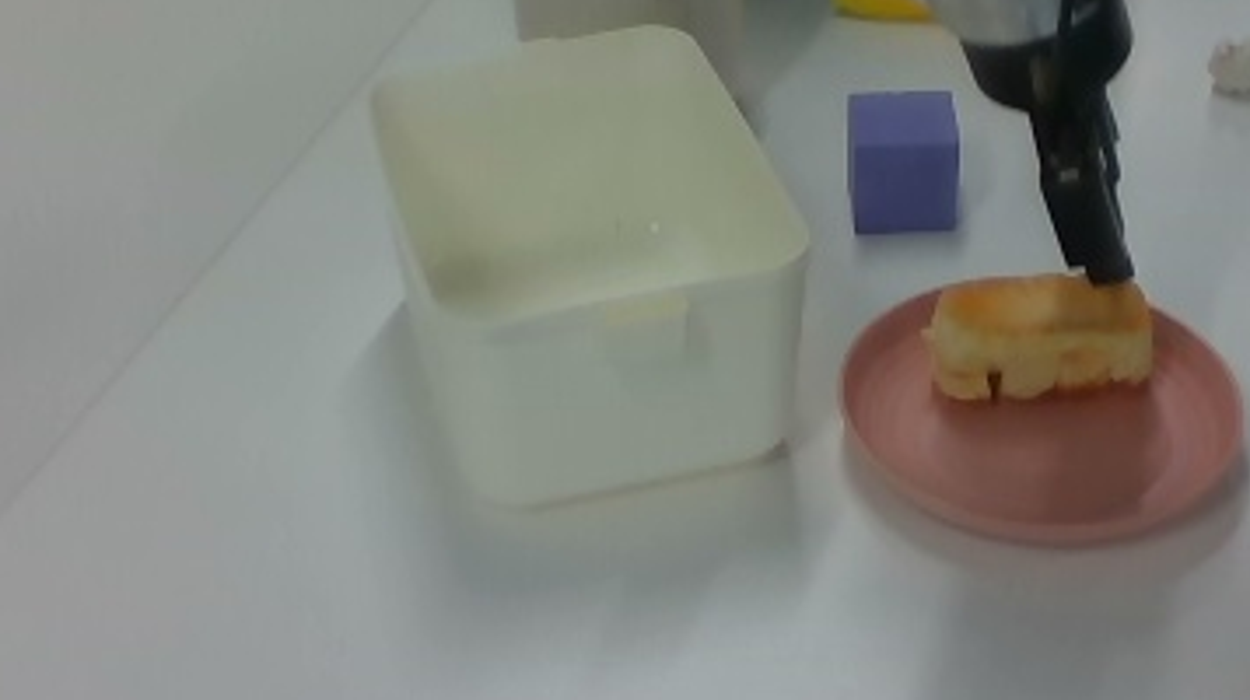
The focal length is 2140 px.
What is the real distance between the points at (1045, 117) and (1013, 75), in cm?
3.0
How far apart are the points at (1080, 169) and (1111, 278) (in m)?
0.092
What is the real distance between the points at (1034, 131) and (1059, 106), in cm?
3.9
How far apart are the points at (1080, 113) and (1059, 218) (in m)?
0.049
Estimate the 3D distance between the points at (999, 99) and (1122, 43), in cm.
6.0
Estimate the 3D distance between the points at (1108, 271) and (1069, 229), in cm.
5.7
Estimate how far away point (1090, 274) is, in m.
1.045
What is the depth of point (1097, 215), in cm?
97.8
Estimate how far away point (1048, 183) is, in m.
0.972
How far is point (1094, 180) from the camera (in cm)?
96.4
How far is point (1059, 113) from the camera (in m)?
0.976
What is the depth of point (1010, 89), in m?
0.972
